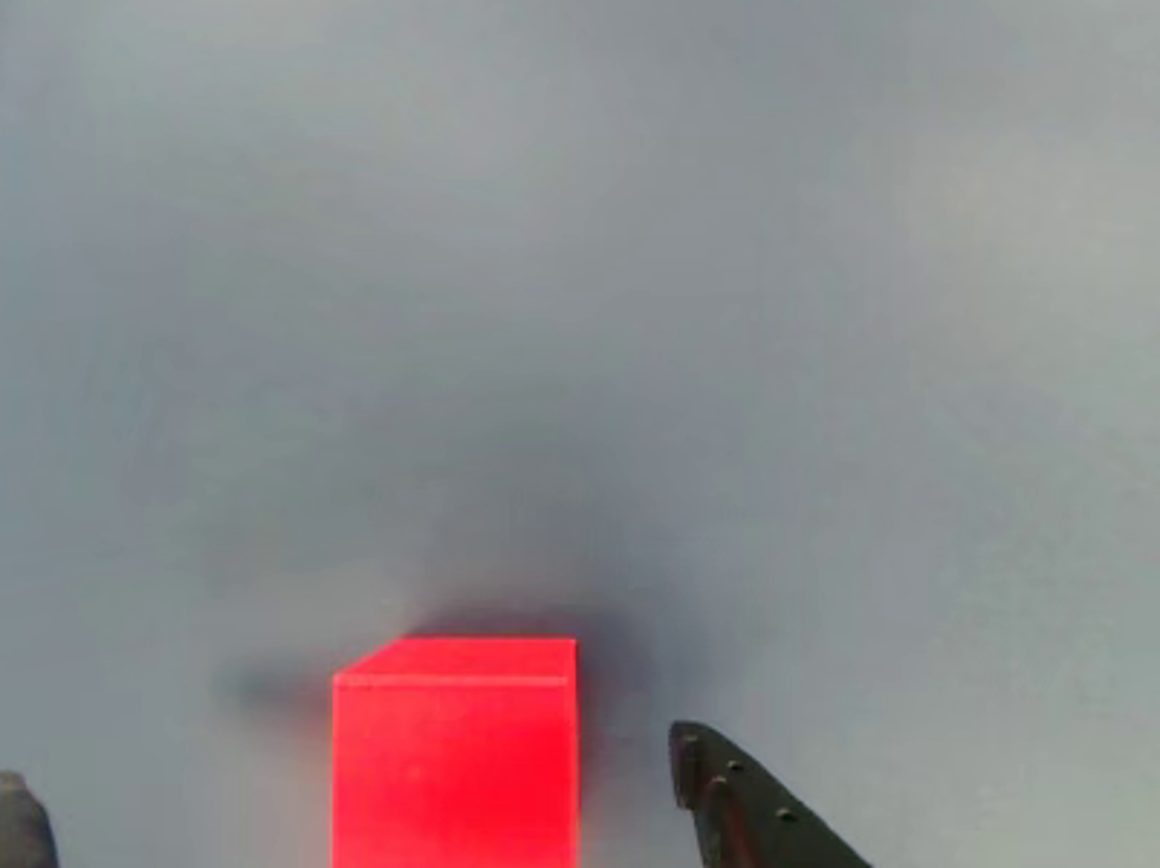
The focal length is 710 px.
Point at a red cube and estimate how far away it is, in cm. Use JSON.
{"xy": [452, 727], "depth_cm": 10.1}
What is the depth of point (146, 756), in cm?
14.2
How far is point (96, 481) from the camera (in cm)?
14.2
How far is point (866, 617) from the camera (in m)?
0.142
